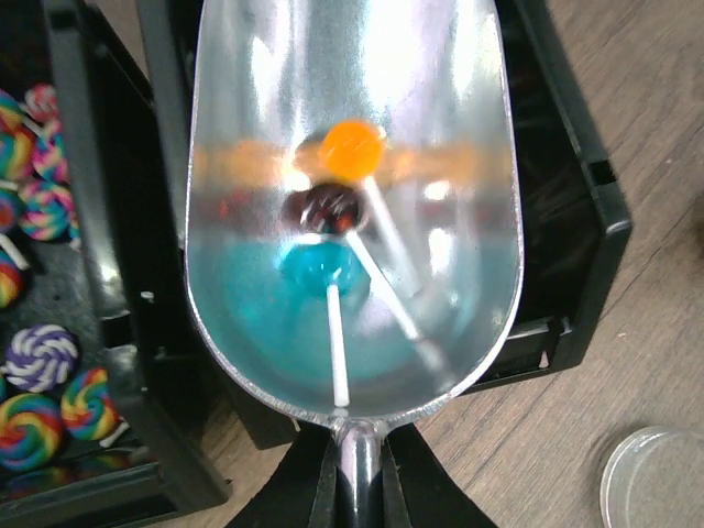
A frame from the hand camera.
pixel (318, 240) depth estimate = 10 centimeters
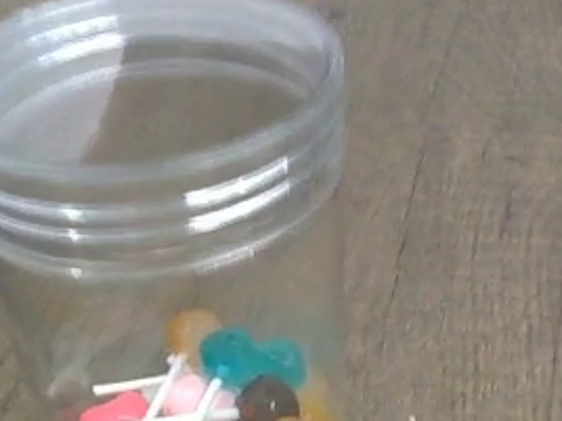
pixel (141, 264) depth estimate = 12 centimeters
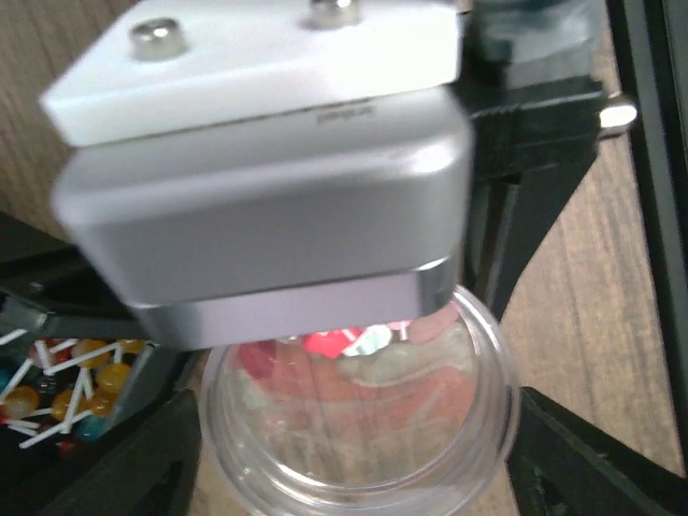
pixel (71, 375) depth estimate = 20 centimeters
